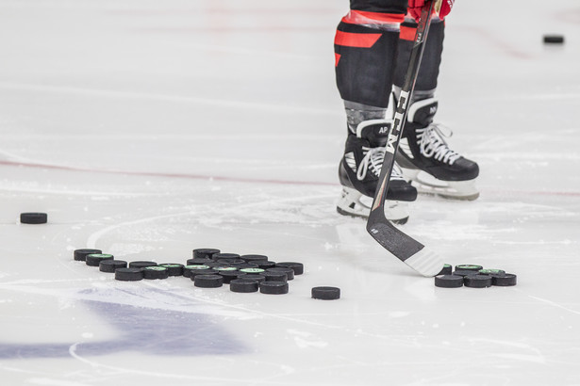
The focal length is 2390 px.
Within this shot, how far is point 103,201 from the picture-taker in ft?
21.1

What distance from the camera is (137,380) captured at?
3.32m

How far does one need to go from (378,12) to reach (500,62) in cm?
674

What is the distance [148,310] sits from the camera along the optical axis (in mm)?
4121

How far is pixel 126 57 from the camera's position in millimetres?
12437

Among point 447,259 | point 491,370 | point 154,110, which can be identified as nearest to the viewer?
point 491,370

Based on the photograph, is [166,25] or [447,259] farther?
[166,25]

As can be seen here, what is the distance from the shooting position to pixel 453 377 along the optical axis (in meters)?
3.39

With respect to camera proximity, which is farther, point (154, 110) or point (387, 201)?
point (154, 110)

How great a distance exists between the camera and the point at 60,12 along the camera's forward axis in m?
16.9

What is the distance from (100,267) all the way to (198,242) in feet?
2.41

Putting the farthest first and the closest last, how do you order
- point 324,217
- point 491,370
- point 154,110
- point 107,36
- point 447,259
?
1. point 107,36
2. point 154,110
3. point 324,217
4. point 447,259
5. point 491,370

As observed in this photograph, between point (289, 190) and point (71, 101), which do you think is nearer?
point (289, 190)

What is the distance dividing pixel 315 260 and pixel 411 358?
1.52m

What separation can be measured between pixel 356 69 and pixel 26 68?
5.84 meters

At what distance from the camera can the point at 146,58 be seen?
40.7 feet

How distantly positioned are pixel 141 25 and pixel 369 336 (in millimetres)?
11860

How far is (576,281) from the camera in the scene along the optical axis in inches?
184

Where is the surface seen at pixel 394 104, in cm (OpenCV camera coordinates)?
(30, -25, 675)

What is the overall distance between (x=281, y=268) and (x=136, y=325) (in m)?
0.83

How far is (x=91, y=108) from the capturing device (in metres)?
9.58

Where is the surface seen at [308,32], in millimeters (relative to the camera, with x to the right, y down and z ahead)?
(120, -1027, 15297)

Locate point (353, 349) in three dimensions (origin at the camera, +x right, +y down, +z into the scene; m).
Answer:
(0.10, 0.24, 3.67)
